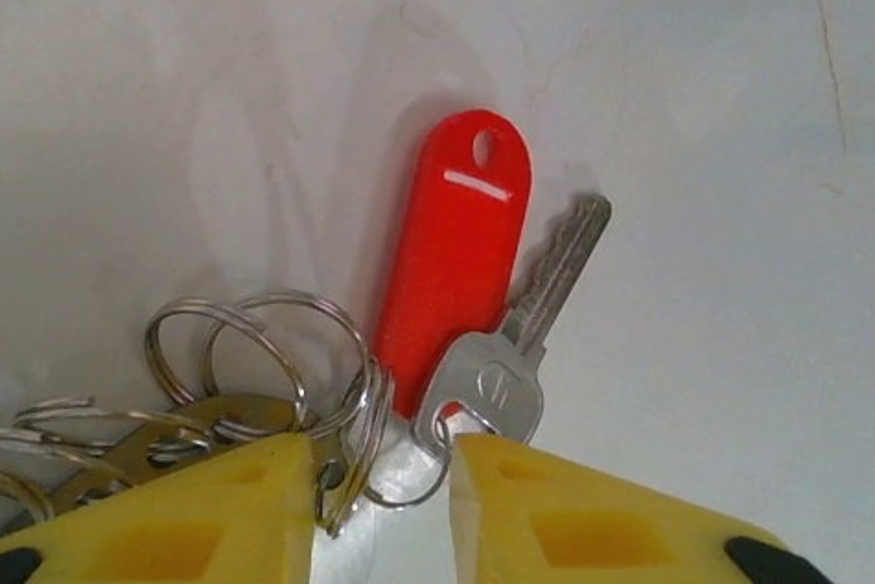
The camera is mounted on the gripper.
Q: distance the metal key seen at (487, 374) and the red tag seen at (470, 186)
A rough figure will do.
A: 0.03 m.
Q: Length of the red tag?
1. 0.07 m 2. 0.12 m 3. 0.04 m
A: 3
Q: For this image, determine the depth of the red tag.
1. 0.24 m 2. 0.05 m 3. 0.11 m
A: 3
